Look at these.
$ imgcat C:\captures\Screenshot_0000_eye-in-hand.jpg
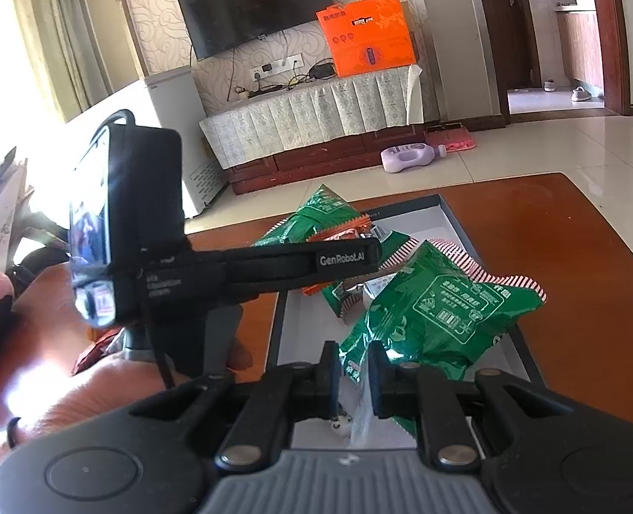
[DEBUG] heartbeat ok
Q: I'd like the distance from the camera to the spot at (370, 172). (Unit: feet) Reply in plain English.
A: It's roughly 6.0 feet from the lens.
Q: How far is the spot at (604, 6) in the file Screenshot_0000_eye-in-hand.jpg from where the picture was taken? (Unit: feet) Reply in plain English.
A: It's about 4.6 feet away.
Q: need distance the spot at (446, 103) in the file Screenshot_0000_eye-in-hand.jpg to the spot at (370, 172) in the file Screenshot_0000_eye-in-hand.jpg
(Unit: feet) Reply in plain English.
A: Roughly 2.3 feet in a straight line.
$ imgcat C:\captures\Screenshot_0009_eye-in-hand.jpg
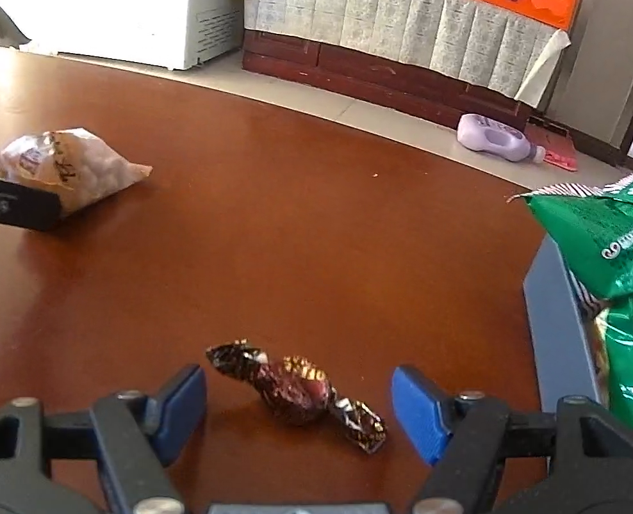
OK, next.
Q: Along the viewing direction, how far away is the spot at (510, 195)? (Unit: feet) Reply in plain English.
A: It's about 1.1 feet away.
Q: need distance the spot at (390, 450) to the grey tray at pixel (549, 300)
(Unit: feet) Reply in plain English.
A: About 0.3 feet, straight-line.
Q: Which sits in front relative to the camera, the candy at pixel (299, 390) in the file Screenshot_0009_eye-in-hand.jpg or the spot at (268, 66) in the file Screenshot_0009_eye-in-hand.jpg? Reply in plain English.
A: The candy at pixel (299, 390) in the file Screenshot_0009_eye-in-hand.jpg is the nearer one.
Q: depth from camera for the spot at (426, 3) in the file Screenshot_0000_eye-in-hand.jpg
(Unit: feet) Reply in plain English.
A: It's roughly 5.4 feet from the lens.
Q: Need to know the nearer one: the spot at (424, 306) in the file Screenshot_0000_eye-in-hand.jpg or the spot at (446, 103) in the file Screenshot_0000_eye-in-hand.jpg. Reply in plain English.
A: It's the spot at (424, 306) in the file Screenshot_0000_eye-in-hand.jpg.
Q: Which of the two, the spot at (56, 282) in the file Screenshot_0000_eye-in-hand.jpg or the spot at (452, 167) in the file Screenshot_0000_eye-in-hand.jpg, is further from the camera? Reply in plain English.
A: The spot at (452, 167) in the file Screenshot_0000_eye-in-hand.jpg is more distant.
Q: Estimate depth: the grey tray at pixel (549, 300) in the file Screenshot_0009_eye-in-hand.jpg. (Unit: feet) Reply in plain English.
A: 0.6 feet, roughly.
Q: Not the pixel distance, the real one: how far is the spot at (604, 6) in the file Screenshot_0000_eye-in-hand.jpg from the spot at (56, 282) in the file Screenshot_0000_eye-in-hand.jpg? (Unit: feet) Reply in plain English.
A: I'd say 10.1 feet.
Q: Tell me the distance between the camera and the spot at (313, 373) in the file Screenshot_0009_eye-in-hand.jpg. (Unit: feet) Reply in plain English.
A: Approximately 0.5 feet.
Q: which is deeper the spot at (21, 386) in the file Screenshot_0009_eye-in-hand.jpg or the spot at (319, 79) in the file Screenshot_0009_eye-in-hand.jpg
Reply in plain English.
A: It's the spot at (319, 79) in the file Screenshot_0009_eye-in-hand.jpg.
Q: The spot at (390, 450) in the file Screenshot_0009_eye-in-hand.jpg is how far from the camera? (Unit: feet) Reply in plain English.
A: About 0.5 feet.
